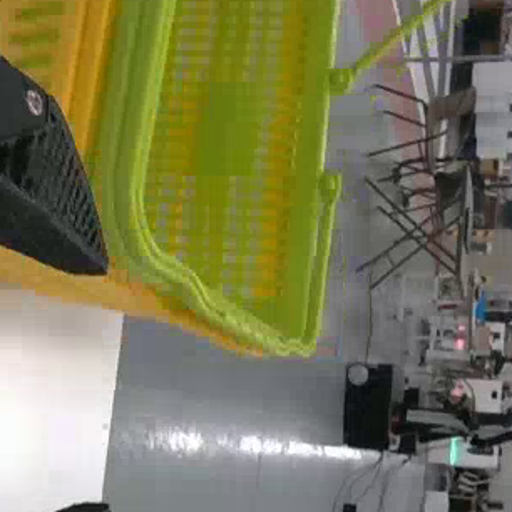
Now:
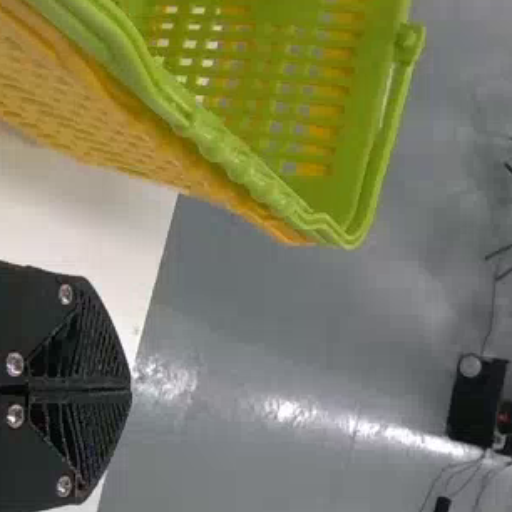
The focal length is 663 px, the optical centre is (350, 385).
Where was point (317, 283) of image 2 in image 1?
hidden
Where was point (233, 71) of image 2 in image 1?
[184, 213]
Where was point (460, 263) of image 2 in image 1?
[336, 278]
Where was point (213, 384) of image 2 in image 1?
[121, 430]
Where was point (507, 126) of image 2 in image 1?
[362, 143]
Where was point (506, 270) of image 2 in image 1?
[378, 278]
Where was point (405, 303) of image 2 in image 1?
hidden
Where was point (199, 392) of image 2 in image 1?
[112, 443]
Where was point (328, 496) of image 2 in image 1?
out of view
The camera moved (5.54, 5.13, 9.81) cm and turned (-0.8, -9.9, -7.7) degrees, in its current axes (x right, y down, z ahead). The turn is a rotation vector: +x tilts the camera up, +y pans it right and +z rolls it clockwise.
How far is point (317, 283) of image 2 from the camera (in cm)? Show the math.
Same point in image 1: hidden, so can't triangulate
Estimated depth ≈ 235.6 cm
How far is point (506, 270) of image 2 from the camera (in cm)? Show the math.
Same point in image 1: (378, 278)
Lens distortion: small
Corrected for the turn = (378, 278) rotated by (0.8, 9.9, 7.7) degrees = (510, 278)
Parallax in y = 278 - 270 = 8 px, too small to triangulate
Estimated depth ≈ 510.3 cm
